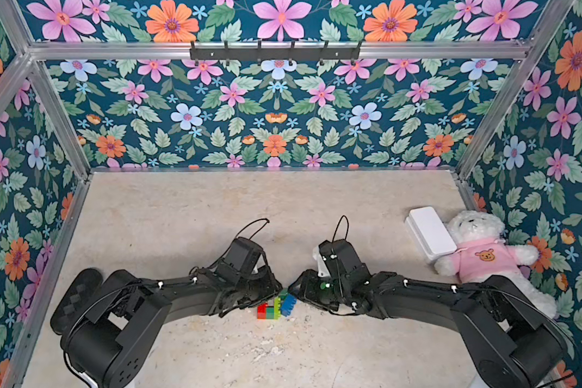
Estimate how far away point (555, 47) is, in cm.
90.1
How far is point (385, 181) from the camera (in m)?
1.209
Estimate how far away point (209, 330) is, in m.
0.908
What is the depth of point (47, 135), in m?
1.077
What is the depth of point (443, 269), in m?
0.958
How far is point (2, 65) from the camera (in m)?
0.884
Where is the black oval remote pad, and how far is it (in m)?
(88, 283), 0.958 m
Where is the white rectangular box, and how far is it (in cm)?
(429, 233), 102.5 cm
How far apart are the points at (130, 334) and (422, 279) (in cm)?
76.1
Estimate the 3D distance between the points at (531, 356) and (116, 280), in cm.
52.3
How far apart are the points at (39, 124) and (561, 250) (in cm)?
129.9
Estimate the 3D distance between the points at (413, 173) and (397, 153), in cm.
8.0
